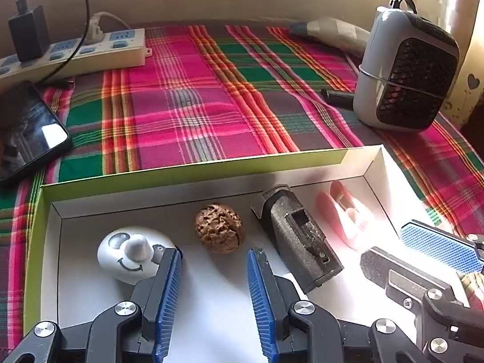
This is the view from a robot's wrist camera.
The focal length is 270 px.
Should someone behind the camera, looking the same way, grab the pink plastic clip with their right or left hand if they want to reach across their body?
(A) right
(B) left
(B)
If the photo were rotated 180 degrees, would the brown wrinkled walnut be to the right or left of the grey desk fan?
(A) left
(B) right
(B)
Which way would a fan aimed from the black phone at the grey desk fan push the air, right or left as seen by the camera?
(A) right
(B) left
(A)
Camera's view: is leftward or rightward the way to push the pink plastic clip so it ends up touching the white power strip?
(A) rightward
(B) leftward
(B)
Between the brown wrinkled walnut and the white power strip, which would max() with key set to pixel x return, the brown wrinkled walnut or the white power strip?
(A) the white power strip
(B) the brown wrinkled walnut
(B)
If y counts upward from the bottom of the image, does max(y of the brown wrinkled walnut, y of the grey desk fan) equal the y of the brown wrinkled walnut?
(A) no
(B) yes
(A)
